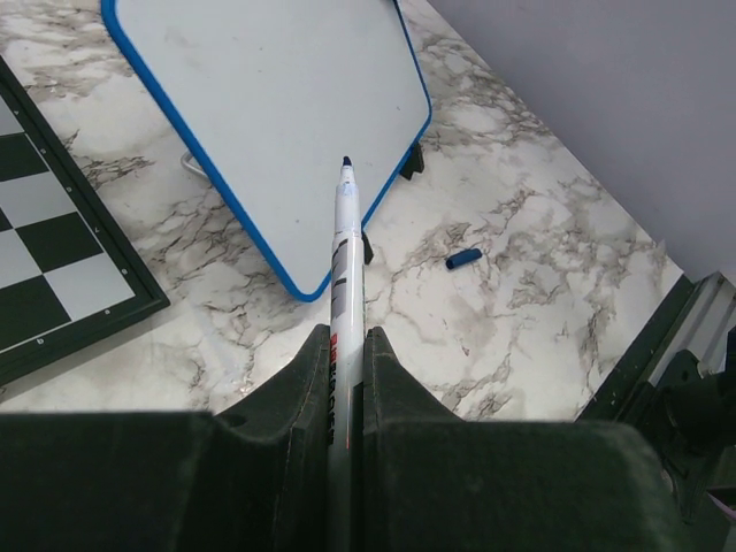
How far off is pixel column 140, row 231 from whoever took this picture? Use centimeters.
About 32.3 cm.
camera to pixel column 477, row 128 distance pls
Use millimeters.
Roughly 590 mm.
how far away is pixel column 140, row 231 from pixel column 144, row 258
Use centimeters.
Roughly 2.3 cm in a straight line.
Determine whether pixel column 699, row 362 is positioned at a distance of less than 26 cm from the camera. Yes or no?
No.
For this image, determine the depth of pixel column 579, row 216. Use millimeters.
I'd estimate 582 mm.
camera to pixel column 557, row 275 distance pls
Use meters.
About 0.499 m.
